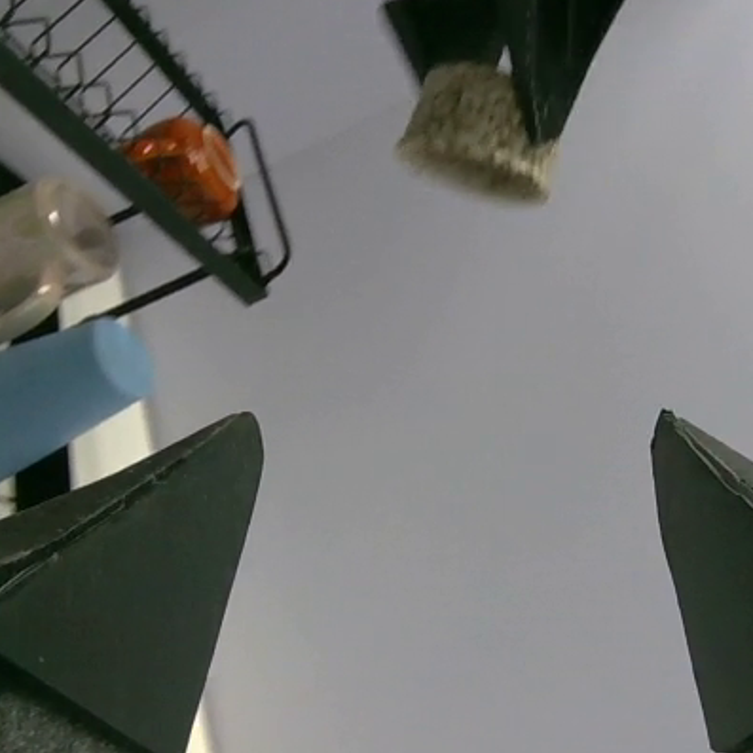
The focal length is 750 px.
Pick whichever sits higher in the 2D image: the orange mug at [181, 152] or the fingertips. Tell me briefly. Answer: The orange mug at [181, 152] is higher in the 2D image.
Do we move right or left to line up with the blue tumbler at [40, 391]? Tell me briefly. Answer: left
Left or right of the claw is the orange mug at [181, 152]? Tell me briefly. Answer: The answer is left.
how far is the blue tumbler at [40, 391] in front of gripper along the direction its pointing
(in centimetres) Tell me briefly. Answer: 19 centimetres in the pointing direction.
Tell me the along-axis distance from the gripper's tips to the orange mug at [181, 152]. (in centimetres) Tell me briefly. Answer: About 35 centimetres, forward only.
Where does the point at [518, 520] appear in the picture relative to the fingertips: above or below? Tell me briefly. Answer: In the picture, the point at [518, 520] is below the fingertips.
